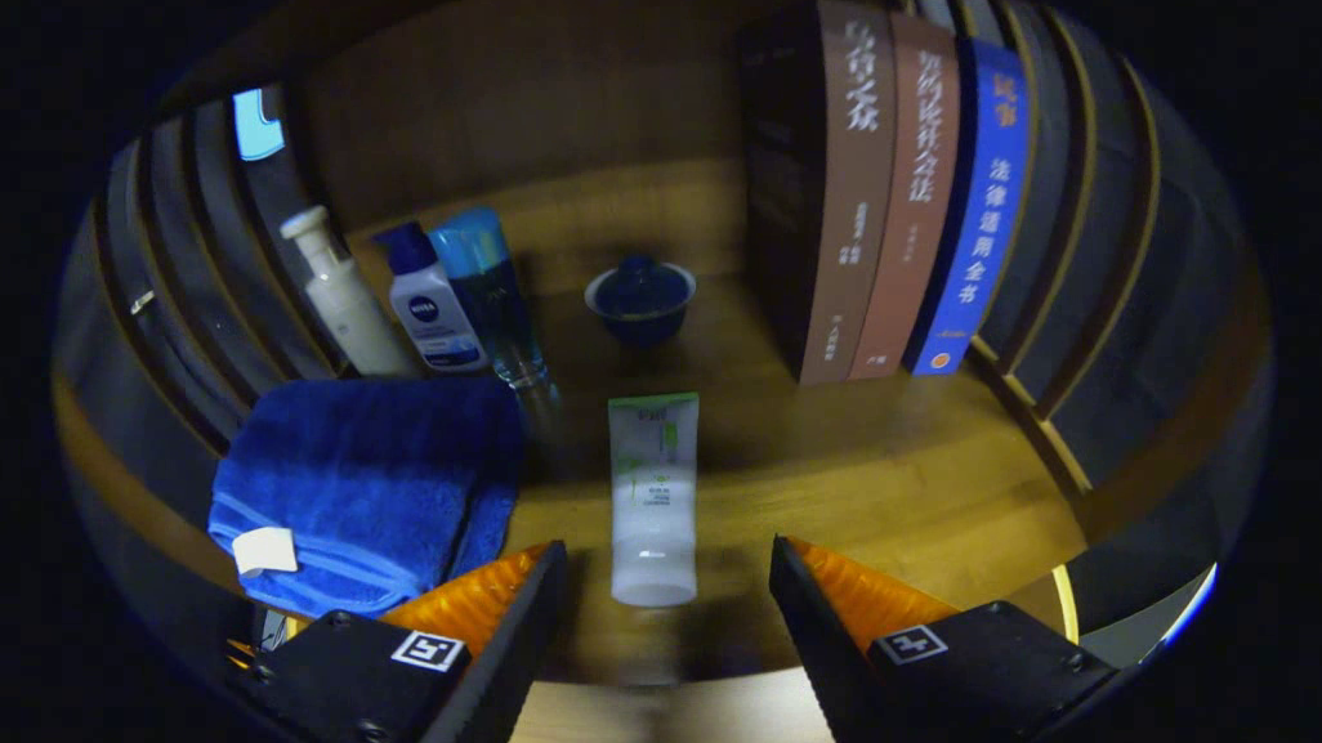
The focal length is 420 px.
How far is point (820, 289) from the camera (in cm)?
20.9
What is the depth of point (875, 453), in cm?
22.5
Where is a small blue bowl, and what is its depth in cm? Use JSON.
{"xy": [639, 294], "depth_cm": 28.9}
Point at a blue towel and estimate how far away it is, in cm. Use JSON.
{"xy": [370, 465], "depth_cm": 17.5}
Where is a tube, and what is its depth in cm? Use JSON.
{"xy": [651, 510], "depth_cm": 19.0}
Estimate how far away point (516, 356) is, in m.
0.281
